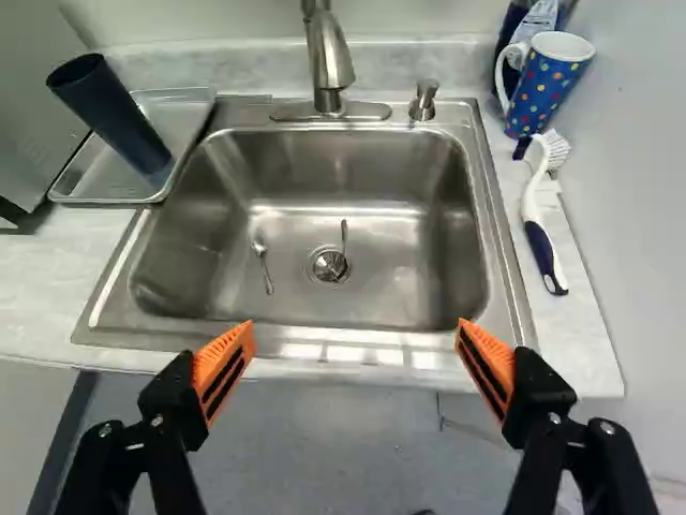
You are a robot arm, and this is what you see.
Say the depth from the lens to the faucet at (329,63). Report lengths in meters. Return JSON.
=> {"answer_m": 0.280}
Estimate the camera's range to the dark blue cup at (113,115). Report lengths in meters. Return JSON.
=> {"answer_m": 0.378}
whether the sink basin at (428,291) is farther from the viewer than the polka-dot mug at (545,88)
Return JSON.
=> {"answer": true}
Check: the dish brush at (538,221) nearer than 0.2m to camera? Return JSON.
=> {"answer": false}
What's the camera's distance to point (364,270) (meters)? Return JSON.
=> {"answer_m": 0.598}
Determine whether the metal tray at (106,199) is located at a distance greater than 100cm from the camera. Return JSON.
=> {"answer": false}
